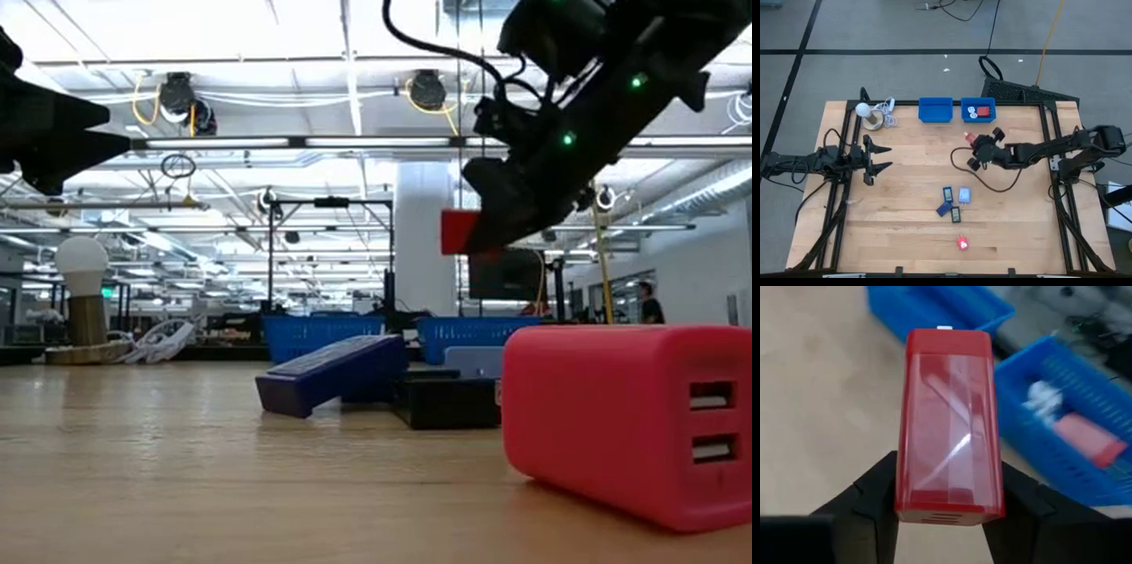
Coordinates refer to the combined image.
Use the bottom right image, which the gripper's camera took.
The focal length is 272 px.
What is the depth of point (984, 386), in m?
0.073
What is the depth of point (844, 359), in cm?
29.2
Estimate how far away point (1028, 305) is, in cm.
215.6
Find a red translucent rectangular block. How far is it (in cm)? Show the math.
Pixel: (950, 421)
Edges: (901, 424), (997, 428)
Size in pixels = sqrt((997 - 901)**2 + (428 - 424)**2) = 96 px
Actual size ~ 2.5 cm
Depth = focal length * actual size / size in pixels = 272 * 2.5 / 96 = 7.1 cm
